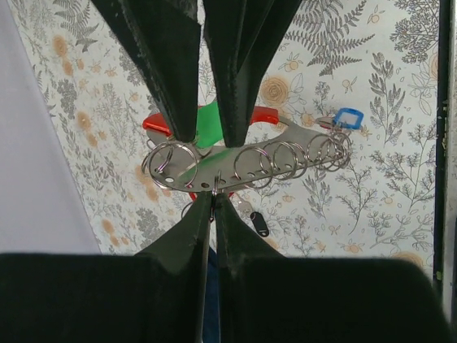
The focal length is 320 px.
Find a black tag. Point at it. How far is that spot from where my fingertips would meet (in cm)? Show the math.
Where the fingertips would meet: pixel (208, 196), depth: about 14.9 cm
Black tag: pixel (257, 218), depth: about 51.0 cm
Ahead = object depth - fingertip depth = 51.0 - 14.9 = 36.1 cm
Right of the fingertips: about 7.0 cm
Down from the fingertips: about 8.0 cm
Total distance = sqrt(ahead^2 + right^2 + down^2) = sqrt(36.1^2 + 7.0^2 + 8.0^2) = 37.6 cm
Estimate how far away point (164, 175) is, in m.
0.16
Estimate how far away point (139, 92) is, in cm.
53.6
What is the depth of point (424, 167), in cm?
36.4
